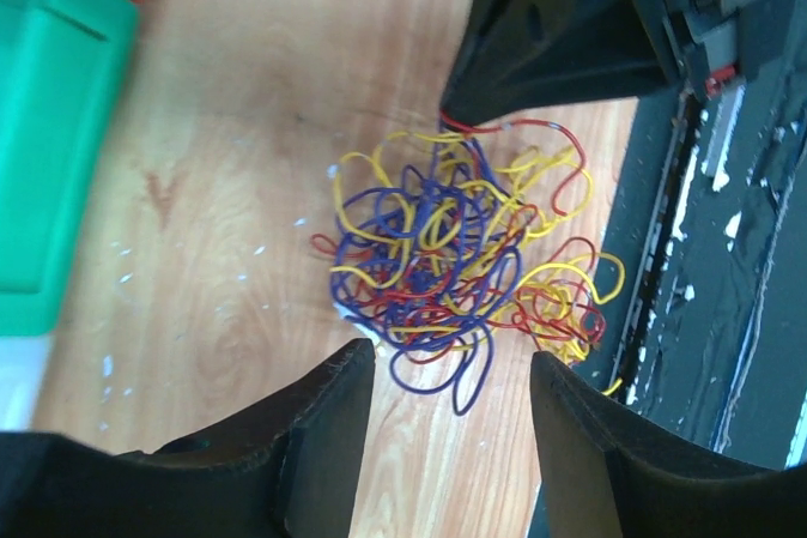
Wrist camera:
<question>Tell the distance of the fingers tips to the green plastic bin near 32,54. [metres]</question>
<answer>0.158</answer>
